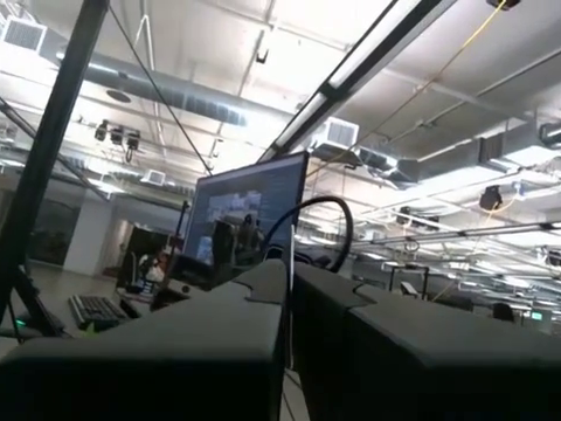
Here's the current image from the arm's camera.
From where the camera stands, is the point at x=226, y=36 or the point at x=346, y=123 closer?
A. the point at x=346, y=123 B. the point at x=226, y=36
B. the point at x=226, y=36
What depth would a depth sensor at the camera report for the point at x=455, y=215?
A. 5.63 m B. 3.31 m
A. 5.63 m
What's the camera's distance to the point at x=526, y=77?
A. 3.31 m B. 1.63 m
A. 3.31 m
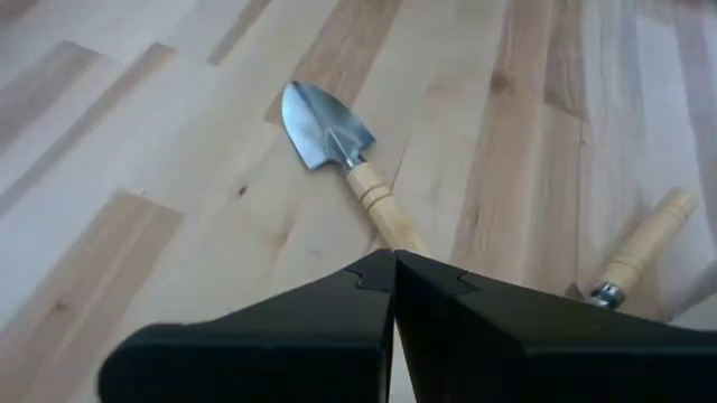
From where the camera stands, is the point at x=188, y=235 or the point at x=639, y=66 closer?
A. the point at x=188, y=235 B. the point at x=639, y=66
A. the point at x=188, y=235
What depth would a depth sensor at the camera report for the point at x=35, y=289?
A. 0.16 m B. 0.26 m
A. 0.16 m
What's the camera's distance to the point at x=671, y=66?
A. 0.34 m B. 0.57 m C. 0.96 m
A. 0.34 m
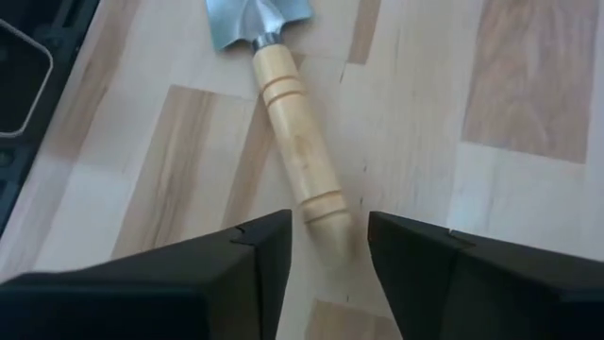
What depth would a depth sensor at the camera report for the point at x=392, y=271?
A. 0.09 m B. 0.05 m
A. 0.09 m
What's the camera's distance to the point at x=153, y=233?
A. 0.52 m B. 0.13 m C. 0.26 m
B. 0.13 m
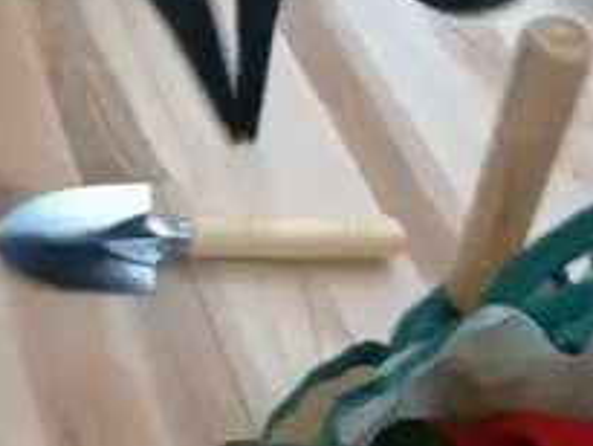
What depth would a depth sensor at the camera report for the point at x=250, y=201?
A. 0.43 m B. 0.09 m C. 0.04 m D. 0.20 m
A. 0.43 m
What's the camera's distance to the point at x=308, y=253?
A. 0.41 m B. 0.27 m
A. 0.41 m
